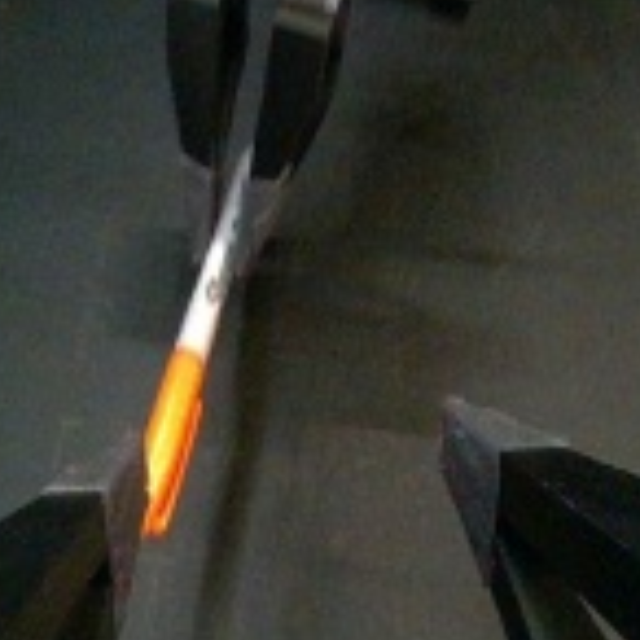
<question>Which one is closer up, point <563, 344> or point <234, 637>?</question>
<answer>point <234, 637></answer>
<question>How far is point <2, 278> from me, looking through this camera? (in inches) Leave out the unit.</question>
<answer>13.8</answer>
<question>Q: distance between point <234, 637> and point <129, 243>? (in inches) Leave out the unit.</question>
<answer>6.6</answer>
